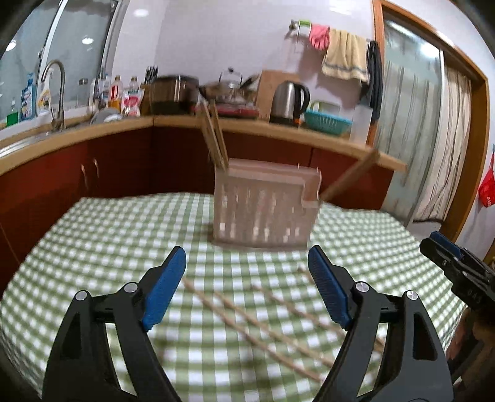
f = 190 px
1. How much distance separates the camera from the kettle in centimetres? Tell me briefly.
The camera is separated from the kettle by 78.6 centimetres.
2. For the pink perforated utensil holder, is its width over 40 centimetres?
no
3. Please report the distance between the lens and the pink perforated utensil holder. [centimetres] Tell me briefly.
The pink perforated utensil holder sits 29.7 centimetres from the camera.
4. Work out how far the teal basket is from the camera's viewpoint. [centimetres] Tell me briefly.
The depth of the teal basket is 85.0 centimetres.
